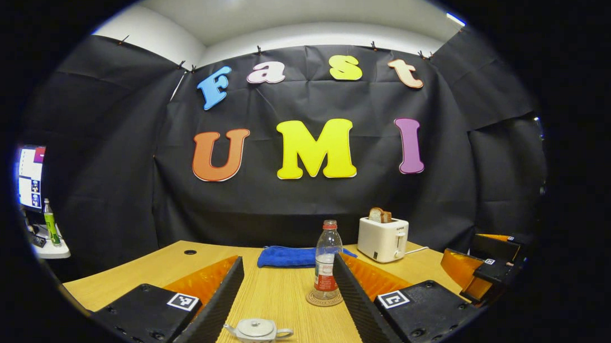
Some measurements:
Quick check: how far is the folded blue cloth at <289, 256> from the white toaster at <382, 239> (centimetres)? 32.3 centimetres
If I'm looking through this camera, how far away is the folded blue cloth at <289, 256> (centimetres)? 55.4 centimetres
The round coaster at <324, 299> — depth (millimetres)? 300 millimetres
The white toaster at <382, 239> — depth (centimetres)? 49.4 centimetres
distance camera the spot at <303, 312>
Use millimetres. 258 millimetres
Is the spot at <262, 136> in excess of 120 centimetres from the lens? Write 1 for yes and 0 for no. 0
